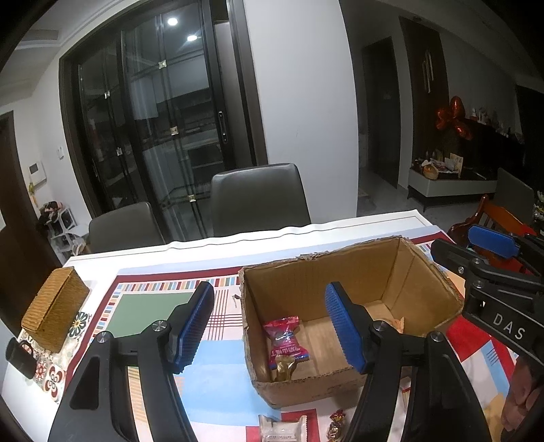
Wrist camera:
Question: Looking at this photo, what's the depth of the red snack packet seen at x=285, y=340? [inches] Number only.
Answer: 10.5

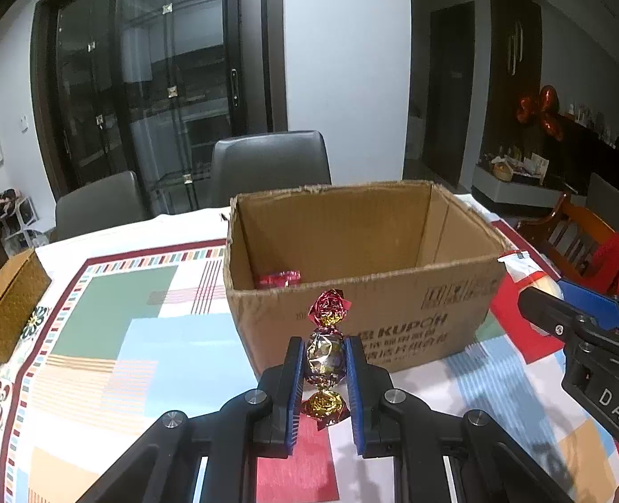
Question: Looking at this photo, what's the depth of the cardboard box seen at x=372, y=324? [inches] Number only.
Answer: 7.6

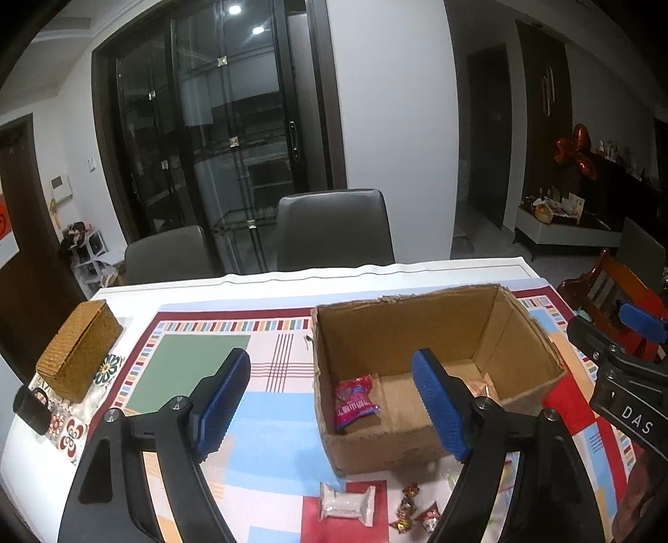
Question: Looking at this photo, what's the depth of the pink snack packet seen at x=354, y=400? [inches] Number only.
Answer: 11.1

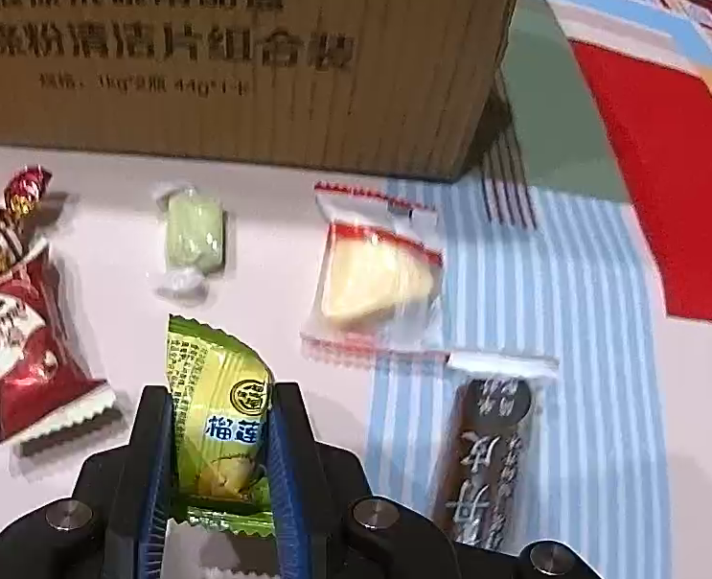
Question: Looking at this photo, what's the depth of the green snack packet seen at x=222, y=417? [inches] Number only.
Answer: 4.2

